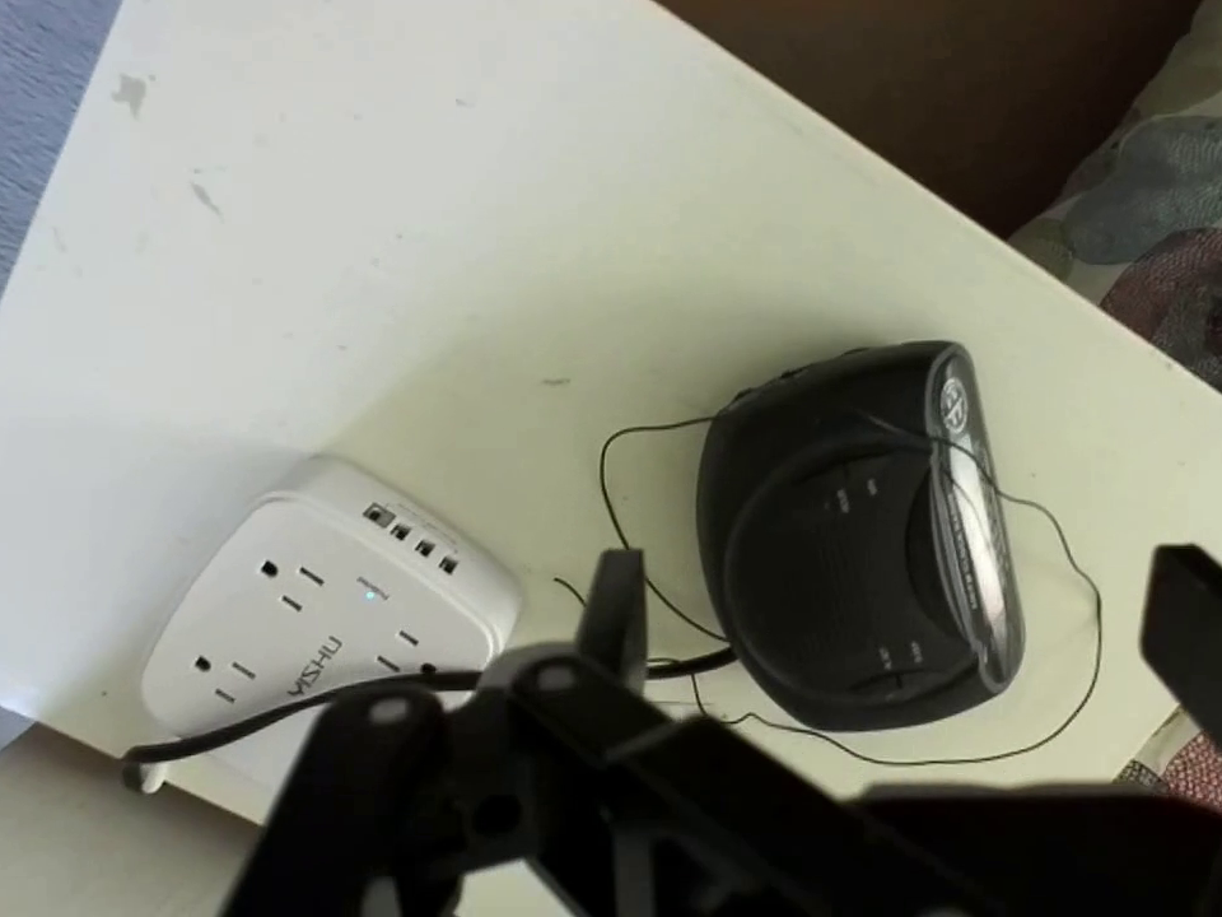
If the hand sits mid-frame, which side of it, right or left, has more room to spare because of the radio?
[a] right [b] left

[b]

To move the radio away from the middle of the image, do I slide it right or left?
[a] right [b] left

[a]

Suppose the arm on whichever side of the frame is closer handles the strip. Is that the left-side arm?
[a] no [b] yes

[b]

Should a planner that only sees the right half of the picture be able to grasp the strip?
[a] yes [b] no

[b]

